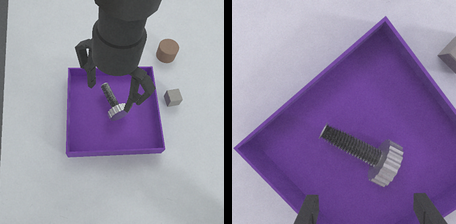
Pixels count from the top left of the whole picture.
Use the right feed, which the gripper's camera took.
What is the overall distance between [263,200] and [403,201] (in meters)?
0.178

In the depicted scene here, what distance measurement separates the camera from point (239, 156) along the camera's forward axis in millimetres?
260

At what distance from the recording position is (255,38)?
0.230m

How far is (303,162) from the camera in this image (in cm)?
25.3

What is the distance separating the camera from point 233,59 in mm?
236

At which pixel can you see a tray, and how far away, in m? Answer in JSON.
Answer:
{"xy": [373, 113], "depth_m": 0.237}

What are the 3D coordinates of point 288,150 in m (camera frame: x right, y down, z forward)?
(-0.066, 0.046, 0.251)

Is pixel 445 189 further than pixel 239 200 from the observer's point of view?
No

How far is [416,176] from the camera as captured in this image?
0.816 feet

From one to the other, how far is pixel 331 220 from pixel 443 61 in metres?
0.233

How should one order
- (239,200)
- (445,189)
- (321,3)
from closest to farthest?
(321,3), (445,189), (239,200)

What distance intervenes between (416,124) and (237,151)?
197 millimetres

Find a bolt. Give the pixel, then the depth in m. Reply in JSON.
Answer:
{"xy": [376, 158], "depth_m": 0.214}

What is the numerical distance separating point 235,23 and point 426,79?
208 mm

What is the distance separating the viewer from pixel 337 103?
23.6 cm

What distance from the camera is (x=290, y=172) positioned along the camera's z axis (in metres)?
0.257

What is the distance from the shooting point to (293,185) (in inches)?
10.06

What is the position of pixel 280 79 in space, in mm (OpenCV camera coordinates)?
(-72, -37, 238)
